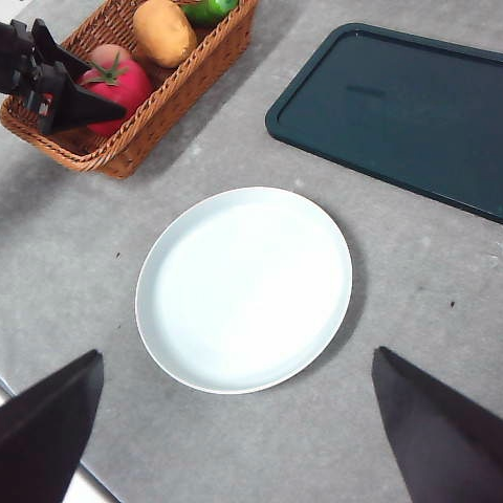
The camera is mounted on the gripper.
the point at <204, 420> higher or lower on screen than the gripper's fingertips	Lower
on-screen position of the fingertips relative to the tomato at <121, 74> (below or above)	Below
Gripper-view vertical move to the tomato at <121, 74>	Up
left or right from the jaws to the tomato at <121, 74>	Left
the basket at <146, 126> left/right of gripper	Left
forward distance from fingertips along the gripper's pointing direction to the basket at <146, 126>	15 inches
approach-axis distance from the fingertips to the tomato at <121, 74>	16 inches
